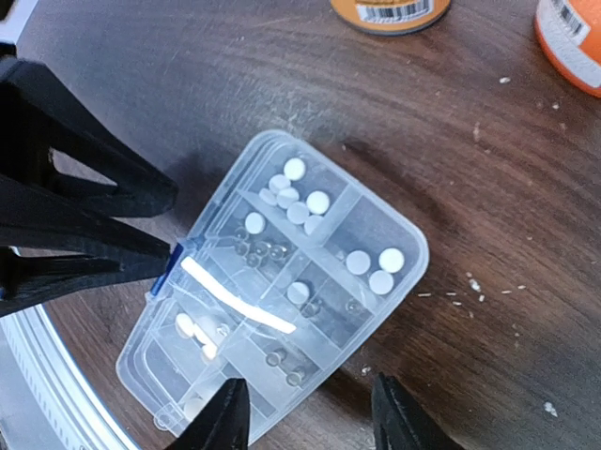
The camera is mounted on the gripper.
From the wrist camera's point of view, how high or low is the pill box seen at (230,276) relative to the gripper's aim in inches? Positive means up.

+0.8

Can you tell how far the pill box is from the camera in inches?

4.8

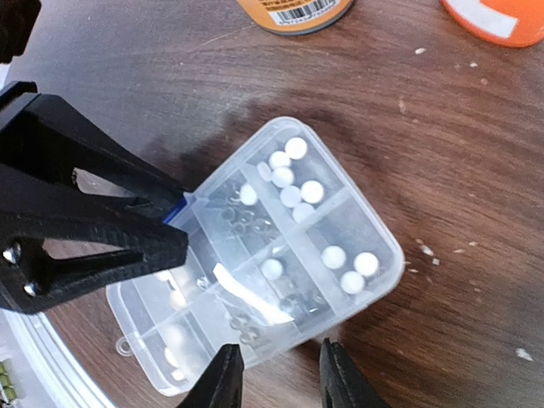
From the wrist camera's point of view, how high or low is the pill box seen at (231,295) relative to the gripper's aim in inches? Count up as positive.

+0.4

Can you tell how far the pill box is from the camera in inches?

4.3

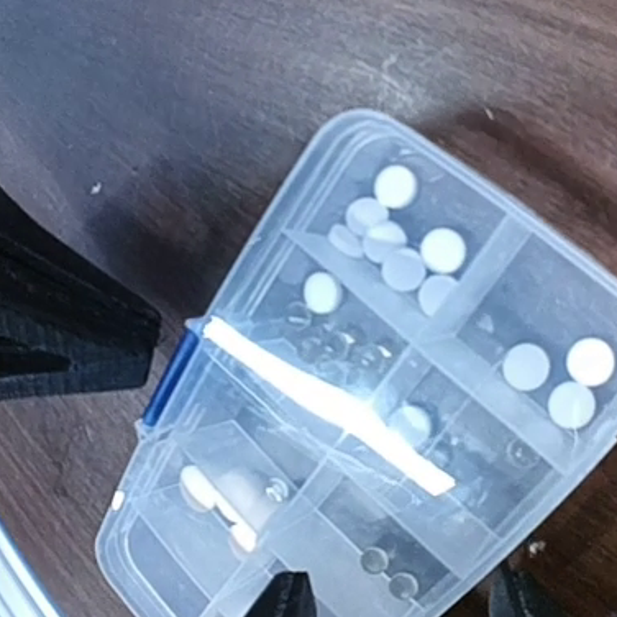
From the wrist camera's point of view, how high or low is the pill box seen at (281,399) relative to the gripper's aim in inches? Use signs: + is up.

+1.0

Can you tell how far the pill box is from the camera in inches?

4.2

